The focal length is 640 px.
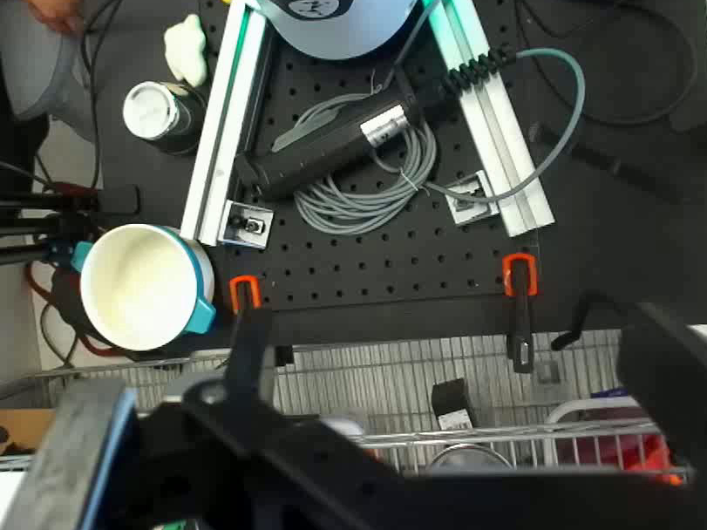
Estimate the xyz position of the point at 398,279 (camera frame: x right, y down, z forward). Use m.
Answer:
(0.046, 0.015, 0.650)

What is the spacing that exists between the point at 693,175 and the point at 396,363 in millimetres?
880

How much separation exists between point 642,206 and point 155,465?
0.576m

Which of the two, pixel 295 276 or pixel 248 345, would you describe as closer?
pixel 248 345

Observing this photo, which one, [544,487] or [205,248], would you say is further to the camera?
[205,248]

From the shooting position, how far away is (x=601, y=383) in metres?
1.274

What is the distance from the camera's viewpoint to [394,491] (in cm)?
8.1

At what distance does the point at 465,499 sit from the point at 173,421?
5.5cm

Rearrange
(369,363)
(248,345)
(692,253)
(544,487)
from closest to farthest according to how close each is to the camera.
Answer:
(544,487) < (248,345) < (692,253) < (369,363)

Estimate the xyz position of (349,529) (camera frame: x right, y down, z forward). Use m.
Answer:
(-0.001, 0.033, 0.080)

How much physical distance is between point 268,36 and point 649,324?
0.599 metres

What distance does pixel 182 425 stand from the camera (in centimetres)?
11.1

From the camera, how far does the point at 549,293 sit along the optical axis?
613mm

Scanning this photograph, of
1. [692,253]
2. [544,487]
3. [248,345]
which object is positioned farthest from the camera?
[692,253]

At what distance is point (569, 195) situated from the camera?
0.609 metres

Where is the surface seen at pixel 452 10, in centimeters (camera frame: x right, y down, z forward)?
(9.5, -24.5, 61.9)

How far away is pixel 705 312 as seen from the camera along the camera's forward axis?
1.910ft

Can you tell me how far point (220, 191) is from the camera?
679mm

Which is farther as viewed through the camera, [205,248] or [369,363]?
[369,363]

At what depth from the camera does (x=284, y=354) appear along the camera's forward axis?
725 millimetres

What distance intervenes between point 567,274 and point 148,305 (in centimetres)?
45.7

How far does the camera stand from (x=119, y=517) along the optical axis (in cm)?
10.5

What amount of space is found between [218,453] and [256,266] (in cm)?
58.3
